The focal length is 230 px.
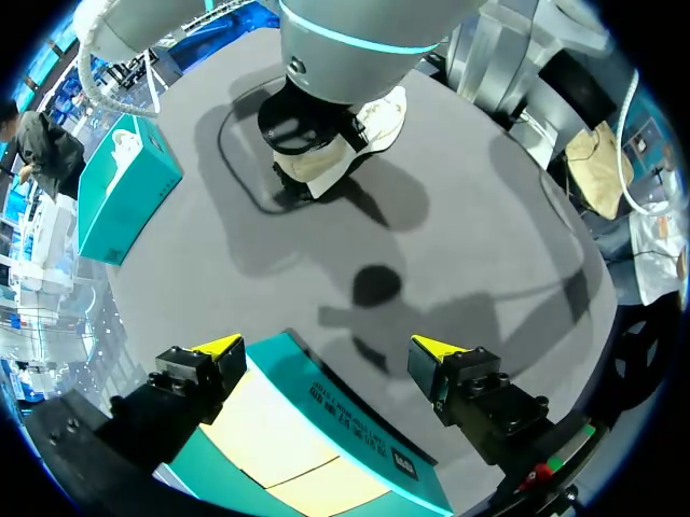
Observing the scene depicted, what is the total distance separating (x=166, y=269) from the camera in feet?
1.205

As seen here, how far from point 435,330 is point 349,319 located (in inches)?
5.07

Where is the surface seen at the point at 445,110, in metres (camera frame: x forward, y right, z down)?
(0.377, 0.233, -0.319)

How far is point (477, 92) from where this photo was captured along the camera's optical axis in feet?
1.709

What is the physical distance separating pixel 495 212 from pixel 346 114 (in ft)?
0.991

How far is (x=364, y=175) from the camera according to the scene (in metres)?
0.361

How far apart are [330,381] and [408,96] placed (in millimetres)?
566

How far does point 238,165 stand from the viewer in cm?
39.3

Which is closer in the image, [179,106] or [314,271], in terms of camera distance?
[314,271]

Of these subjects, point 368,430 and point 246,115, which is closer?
point 368,430

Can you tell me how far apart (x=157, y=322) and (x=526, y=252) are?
2.383 feet

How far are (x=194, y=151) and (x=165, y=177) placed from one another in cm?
10.2

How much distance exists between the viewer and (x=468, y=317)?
0.991 feet

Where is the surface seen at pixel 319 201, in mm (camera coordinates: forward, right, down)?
(360, -29, -90)

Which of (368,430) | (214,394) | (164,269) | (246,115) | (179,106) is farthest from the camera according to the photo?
(179,106)

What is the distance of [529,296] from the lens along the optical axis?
0.293 meters

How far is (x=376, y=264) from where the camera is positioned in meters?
0.332

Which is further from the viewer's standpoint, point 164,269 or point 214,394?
point 164,269

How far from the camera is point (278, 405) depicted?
0.294 meters

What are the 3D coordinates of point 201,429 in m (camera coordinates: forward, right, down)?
(0.287, -0.265, 0.332)

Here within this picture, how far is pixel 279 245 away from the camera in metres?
0.352

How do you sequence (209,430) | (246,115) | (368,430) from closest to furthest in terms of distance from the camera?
(368,430)
(209,430)
(246,115)

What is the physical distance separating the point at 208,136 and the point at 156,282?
0.355 metres
